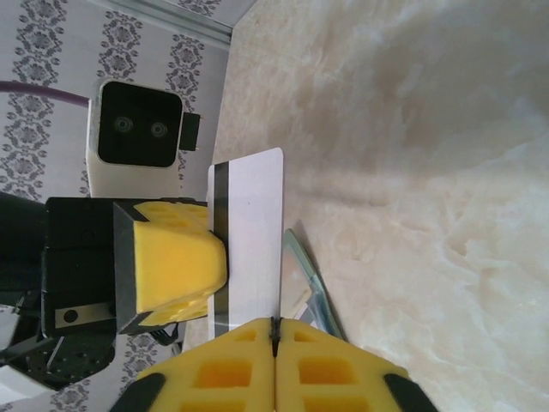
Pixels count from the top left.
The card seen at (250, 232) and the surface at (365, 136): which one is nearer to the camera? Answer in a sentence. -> The card seen at (250, 232) is in front.
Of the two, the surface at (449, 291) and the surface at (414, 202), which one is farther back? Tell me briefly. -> Looks like the surface at (414, 202).
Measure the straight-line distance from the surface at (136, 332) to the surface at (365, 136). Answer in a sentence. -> It comes to 21.6 cm.
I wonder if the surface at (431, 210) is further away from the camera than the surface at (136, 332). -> Yes.
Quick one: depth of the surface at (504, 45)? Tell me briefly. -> 18.1 cm or so.
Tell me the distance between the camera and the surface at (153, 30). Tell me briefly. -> Roughly 71.2 cm from the viewpoint.
